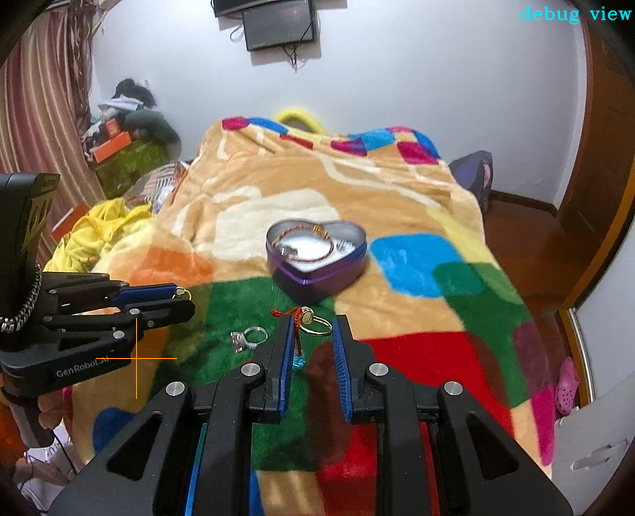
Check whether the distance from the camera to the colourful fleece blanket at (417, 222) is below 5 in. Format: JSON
{"estimate": false}

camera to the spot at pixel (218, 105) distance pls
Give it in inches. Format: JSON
{"estimate_in": 50}

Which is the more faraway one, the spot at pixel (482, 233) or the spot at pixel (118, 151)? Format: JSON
{"estimate": "spot at pixel (118, 151)"}

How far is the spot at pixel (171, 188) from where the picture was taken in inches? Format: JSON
{"estimate_in": 27}

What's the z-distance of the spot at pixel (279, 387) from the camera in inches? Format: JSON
{"estimate_in": 3}

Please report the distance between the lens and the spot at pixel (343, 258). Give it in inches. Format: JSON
{"estimate_in": 8}

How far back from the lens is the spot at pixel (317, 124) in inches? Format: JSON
{"estimate_in": 51}

